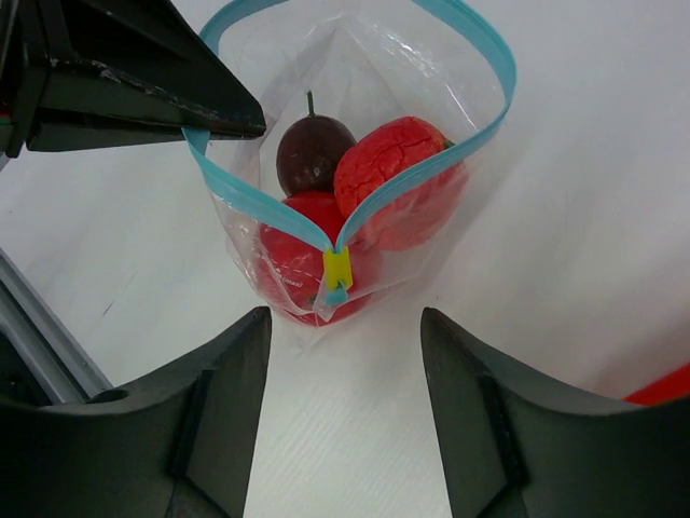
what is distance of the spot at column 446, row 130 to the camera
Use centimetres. 32.4cm
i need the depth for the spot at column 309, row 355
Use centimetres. 30.6cm
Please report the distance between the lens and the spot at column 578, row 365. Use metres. 0.249m
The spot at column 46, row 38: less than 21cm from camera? Yes
